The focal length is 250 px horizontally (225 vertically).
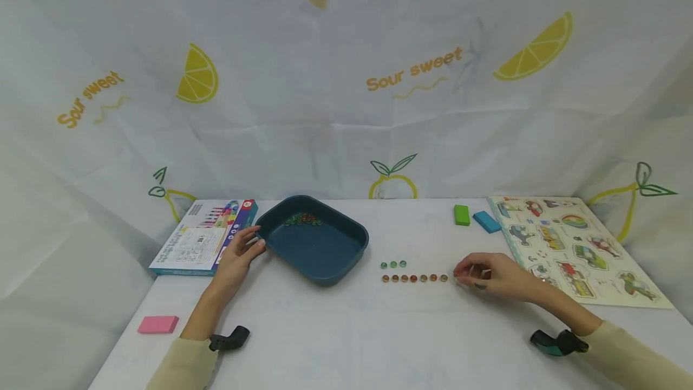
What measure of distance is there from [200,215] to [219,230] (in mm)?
84

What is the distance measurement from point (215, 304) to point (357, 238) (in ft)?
1.029

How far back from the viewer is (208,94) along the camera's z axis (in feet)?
1.619

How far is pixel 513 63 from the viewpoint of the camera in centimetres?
45.8

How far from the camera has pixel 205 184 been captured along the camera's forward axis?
698mm

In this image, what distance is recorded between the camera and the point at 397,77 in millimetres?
442

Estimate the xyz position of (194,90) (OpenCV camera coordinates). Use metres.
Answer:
(-0.276, -0.222, 0.484)

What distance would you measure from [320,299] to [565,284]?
467 millimetres

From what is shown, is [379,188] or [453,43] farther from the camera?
[379,188]

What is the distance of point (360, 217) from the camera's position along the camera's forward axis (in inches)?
25.23

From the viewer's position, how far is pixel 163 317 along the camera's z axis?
474mm

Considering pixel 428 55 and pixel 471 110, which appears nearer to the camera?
pixel 428 55

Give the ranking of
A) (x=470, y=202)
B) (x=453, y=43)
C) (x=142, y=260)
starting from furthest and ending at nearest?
(x=470, y=202)
(x=142, y=260)
(x=453, y=43)

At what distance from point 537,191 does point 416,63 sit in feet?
1.654

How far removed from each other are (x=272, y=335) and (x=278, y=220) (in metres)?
0.288

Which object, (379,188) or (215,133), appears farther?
(379,188)

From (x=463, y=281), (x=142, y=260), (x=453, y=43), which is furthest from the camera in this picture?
(x=142, y=260)

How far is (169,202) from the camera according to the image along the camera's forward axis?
61.2 cm

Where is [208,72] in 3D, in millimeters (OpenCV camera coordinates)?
(-239, -249, 462)

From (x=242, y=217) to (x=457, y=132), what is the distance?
552 mm

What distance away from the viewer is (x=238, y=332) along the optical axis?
1.437 ft

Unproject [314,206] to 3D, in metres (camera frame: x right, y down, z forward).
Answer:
(-0.063, 0.031, 0.646)

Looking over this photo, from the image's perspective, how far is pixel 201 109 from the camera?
525 millimetres
